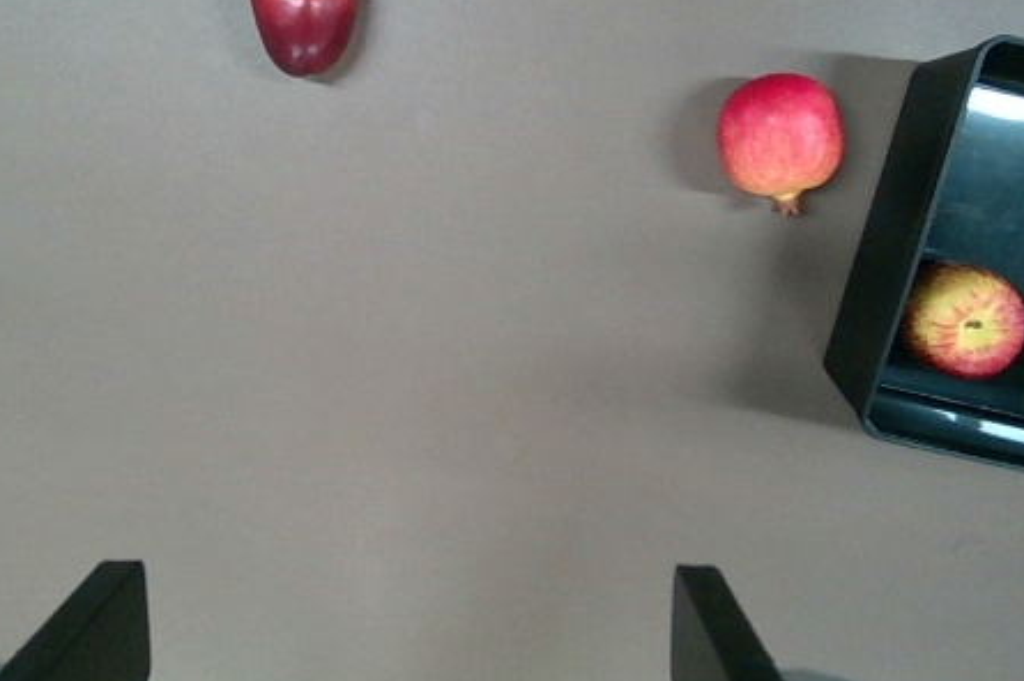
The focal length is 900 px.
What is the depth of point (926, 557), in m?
0.652
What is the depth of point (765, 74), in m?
0.556
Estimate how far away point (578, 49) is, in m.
0.598
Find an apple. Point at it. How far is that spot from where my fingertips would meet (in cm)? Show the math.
Where the fingertips would meet: pixel (409, 611), depth: about 16.4 cm
Apple: pixel (967, 320), depth: about 55.1 cm
Ahead = object depth - fingertip depth = 55.1 - 16.4 = 38.7 cm
Right of the fingertips: about 32.3 cm
Down from the fingertips: about -3.3 cm
Total distance = sqrt(ahead^2 + right^2 + down^2) = sqrt(38.7^2 + 32.3^2 + (-3.3)^2) = 50.5 cm
